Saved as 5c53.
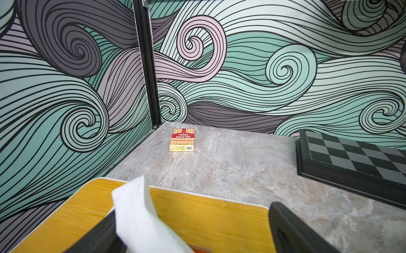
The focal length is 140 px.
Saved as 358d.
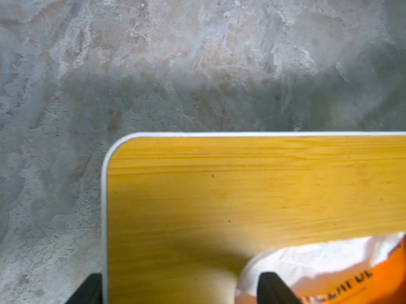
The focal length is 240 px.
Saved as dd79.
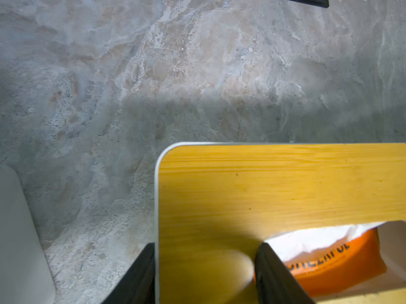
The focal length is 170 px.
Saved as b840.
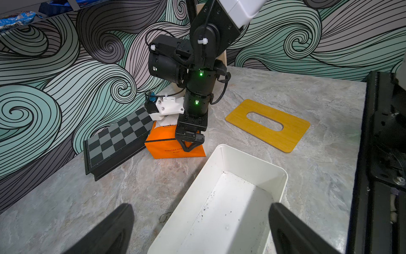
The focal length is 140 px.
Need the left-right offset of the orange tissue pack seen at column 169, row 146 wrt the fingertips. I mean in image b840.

Left: 0.081 m.

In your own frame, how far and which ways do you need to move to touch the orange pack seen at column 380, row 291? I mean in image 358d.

Right: 0.095 m, then down: 0.021 m, then forward: 0.011 m.

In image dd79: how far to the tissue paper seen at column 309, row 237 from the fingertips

0.060 m.

